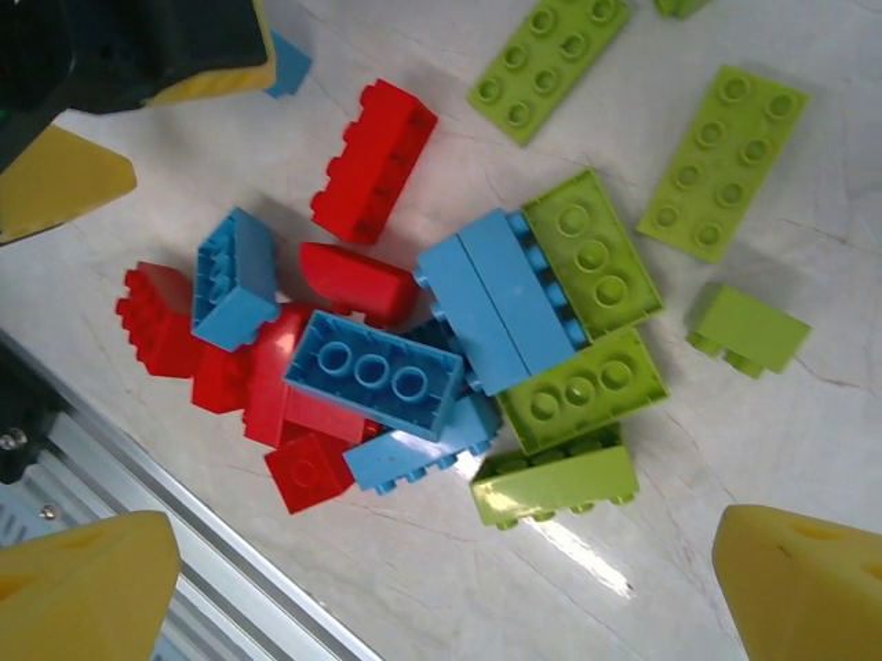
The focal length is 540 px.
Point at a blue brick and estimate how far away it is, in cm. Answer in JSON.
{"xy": [400, 382], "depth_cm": 20.7}
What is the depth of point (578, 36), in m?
0.208
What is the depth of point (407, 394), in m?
0.207
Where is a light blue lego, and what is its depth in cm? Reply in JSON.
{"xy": [234, 292], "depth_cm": 21.1}
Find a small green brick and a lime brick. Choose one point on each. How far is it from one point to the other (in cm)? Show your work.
Small green brick: pixel (561, 37), depth ~ 21.3 cm
Lime brick: pixel (611, 292), depth ~ 21.8 cm
Offset in the image plane ~ 10.3 cm
Depth offset = 21.8 - 21.3 = 0.5 cm
Straight-line distance = sqrt(offset in the image plane**2 + depth offset**2) = sqrt(10.3**2 + 0.5**2) = 10.3 cm
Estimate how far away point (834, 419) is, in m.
0.208
